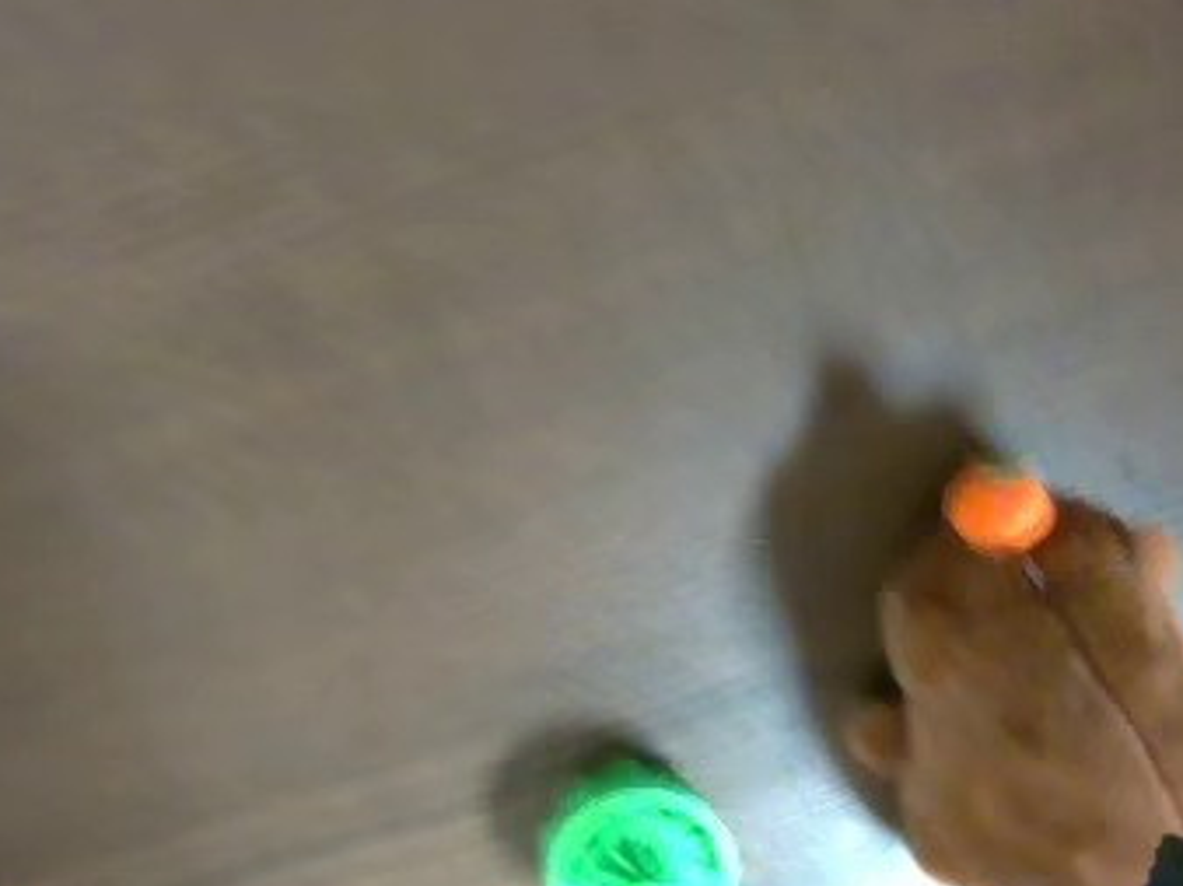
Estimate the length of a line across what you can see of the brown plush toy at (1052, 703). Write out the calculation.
Physical size ~ 8.8 cm
Edge pixels: (898, 795), (1181, 628)
Apparent size = sqrt((1181 - 898)**2 + (795 - 628)**2) = 329 px
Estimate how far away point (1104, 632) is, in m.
0.266
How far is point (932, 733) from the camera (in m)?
0.295
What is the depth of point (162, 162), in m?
0.283
